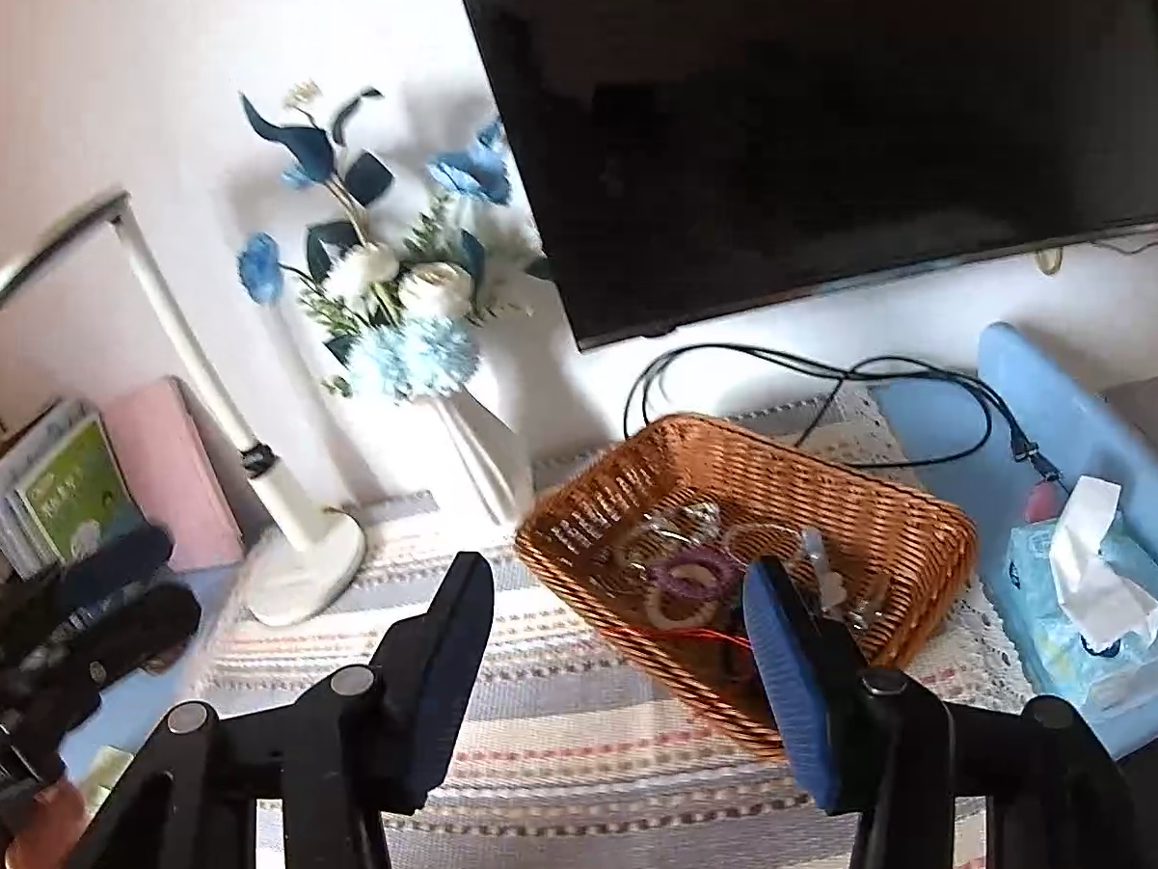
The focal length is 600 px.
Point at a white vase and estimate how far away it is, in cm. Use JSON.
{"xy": [475, 457], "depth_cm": 48.9}
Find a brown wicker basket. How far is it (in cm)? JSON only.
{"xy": [882, 531], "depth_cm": 36.1}
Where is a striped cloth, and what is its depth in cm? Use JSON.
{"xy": [604, 862], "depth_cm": 26.4}
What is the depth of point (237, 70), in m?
0.399
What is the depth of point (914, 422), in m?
0.499
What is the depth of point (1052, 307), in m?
0.509
